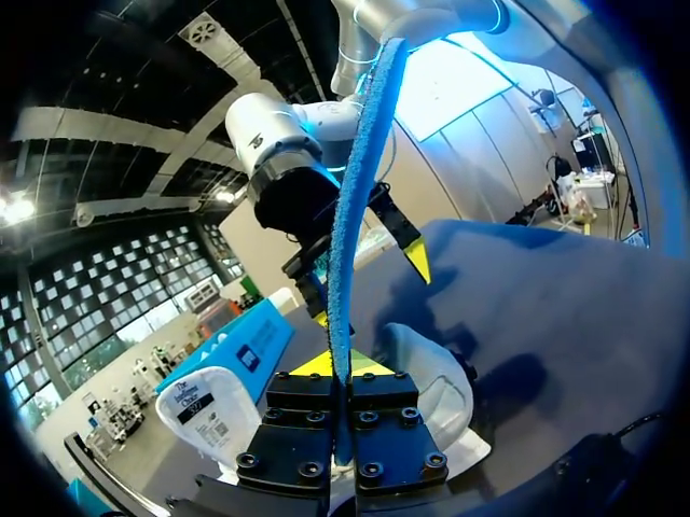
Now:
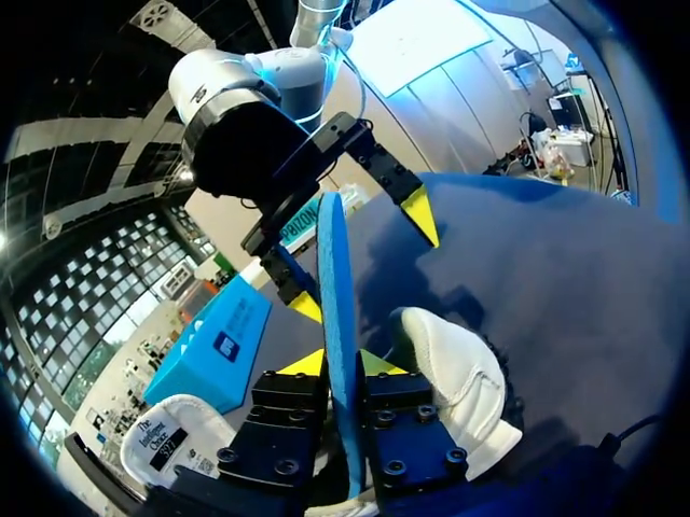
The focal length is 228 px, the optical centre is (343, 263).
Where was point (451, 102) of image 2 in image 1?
[480, 147]
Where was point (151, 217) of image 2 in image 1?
[183, 230]
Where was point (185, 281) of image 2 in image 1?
[210, 298]
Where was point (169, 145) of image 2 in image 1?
[209, 164]
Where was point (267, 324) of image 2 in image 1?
[288, 346]
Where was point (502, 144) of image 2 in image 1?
[529, 190]
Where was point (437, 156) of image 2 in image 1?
[466, 203]
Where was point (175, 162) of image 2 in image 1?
[212, 181]
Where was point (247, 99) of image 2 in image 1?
[300, 164]
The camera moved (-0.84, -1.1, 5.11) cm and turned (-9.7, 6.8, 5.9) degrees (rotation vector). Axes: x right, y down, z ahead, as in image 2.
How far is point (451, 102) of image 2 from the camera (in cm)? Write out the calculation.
Match in image 1: (480, 147)
Lens distortion: too large to triangulate
Estimated depth ≈ 156.7 cm
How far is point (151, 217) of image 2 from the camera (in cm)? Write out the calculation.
Match in image 1: (183, 230)
Lens distortion: too large to triangulate
Estimated depth ≈ 656.9 cm
